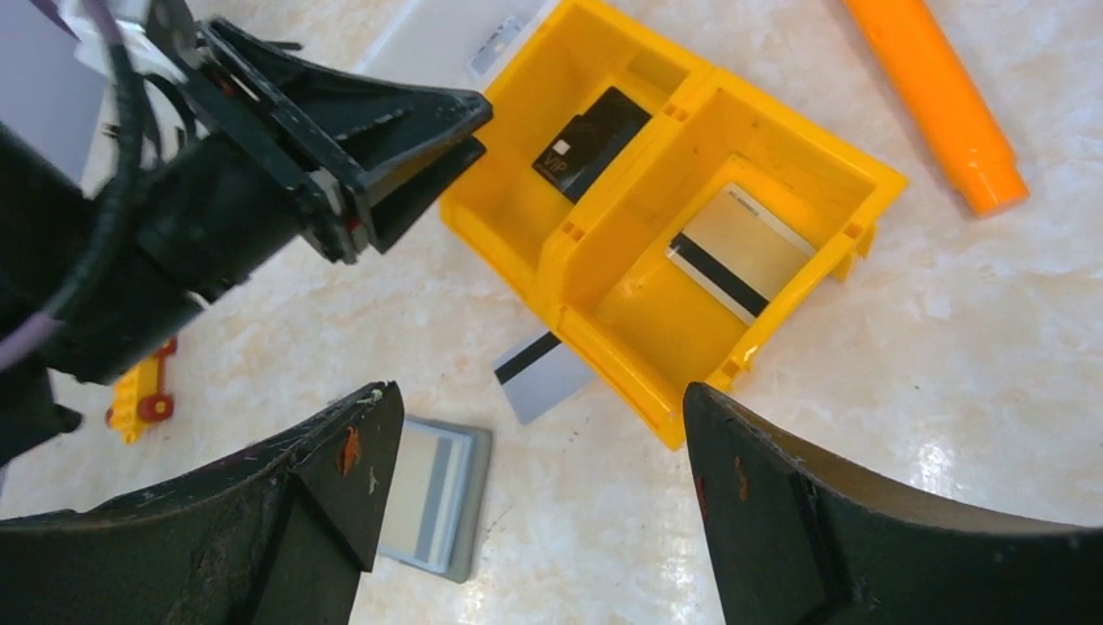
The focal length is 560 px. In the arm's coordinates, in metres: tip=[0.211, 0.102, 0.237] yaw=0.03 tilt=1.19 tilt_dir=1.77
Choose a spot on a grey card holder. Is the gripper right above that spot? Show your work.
Grey card holder: at (440, 498)
Where the gripper would land: (687, 446)
Offset right in the image ≈ -0.172 m
Offset up in the image ≈ -0.033 m
Image right, in the arm's axes = (cos(yaw), sin(yaw)) = (cos(0.03), sin(0.03)) = (1.000, 0.030)
Image up, in the arm's axes = (-sin(yaw), cos(yaw)) = (-0.030, 1.000)
Move = offset right * image right + offset up * image up = -0.172 * (1.000, 0.030) + (-0.033) * (-0.030, 1.000) = (-0.171, -0.038) m
Target = tip + move = (0.211, 0.102) + (-0.171, -0.038) = (0.040, 0.064) m
Distance to move = sqrt((-0.171)^2 + (-0.038)^2) = 0.175 m
Lined up (within 0.02 m)? 0.175 >= 0.02, so no
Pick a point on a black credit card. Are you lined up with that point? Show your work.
Black credit card: at (592, 138)
Where the gripper would land: (687, 446)
Offset right in the image ≈ -0.052 m
Offset up in the image ≈ 0.224 m
Image right, in the arm's axes = (cos(yaw), sin(yaw)) = (cos(0.03), sin(0.03)) = (1.000, 0.030)
Image up, in the arm's axes = (-sin(yaw), cos(yaw)) = (-0.030, 1.000)
Move = offset right * image right + offset up * image up = -0.052 * (1.000, 0.030) + 0.224 * (-0.030, 1.000) = (-0.059, 0.222) m
Target = tip + move = (0.211, 0.102) + (-0.059, 0.222) = (0.152, 0.324) m
Distance to move = sqrt((-0.059)^2 + 0.222^2) = 0.230 m
Lined up (within 0.02 m)? 0.230 >= 0.02, so no
